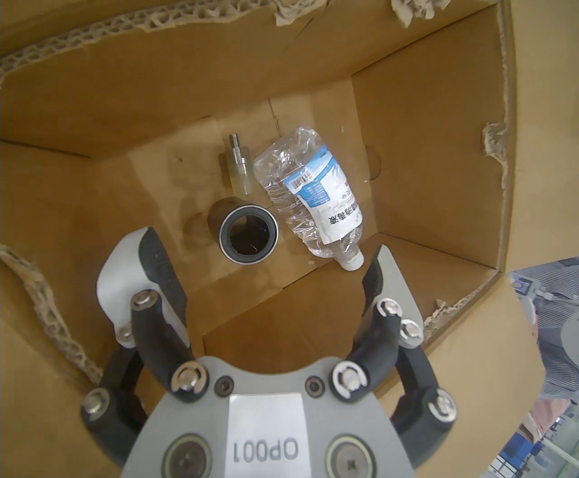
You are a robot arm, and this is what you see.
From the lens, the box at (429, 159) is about 0.215 metres away.
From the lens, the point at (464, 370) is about 0.165 metres away.
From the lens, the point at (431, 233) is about 0.250 metres away.
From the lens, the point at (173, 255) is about 0.226 metres away.
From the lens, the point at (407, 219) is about 0.272 metres away.
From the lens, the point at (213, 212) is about 0.210 metres away.
